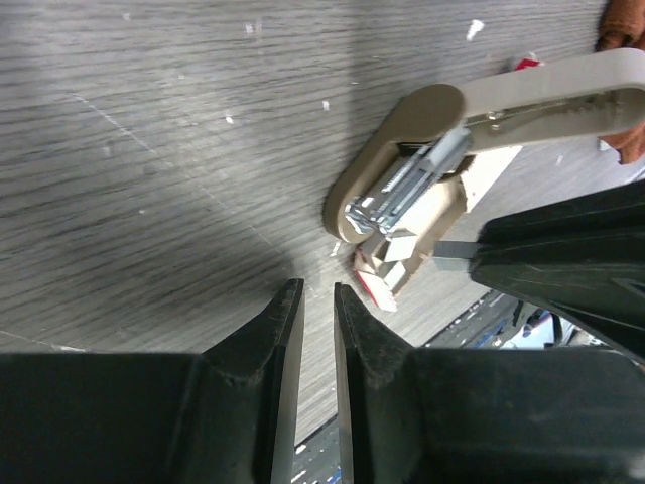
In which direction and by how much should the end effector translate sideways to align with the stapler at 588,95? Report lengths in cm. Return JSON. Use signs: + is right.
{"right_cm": 8.7}

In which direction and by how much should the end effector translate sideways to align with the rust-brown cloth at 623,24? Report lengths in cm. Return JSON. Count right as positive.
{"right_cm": 17.9}

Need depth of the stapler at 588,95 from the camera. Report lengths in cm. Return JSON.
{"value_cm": 12.5}

